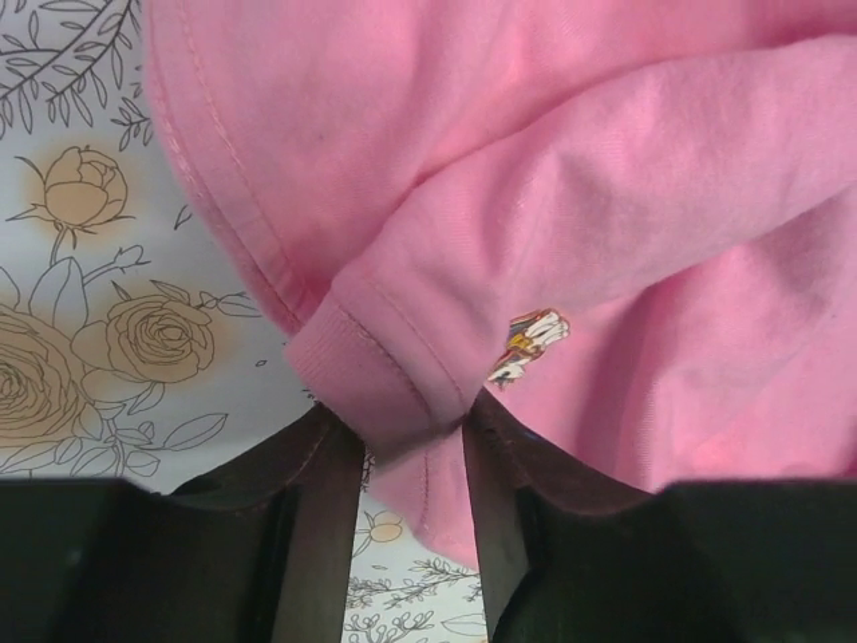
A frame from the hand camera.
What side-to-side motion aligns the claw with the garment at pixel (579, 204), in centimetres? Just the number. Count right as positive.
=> 3.2
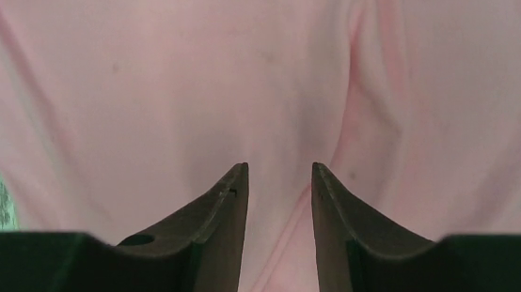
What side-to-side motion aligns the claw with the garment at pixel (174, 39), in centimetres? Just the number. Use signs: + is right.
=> -6.9
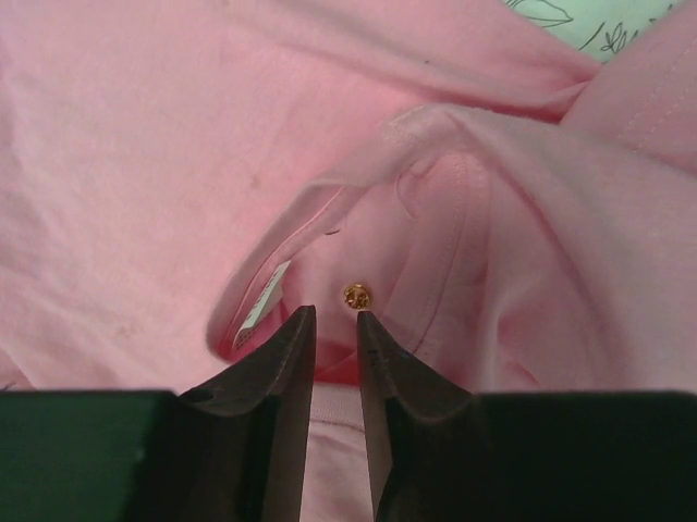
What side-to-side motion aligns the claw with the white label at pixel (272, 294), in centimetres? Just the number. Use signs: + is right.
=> -2.4
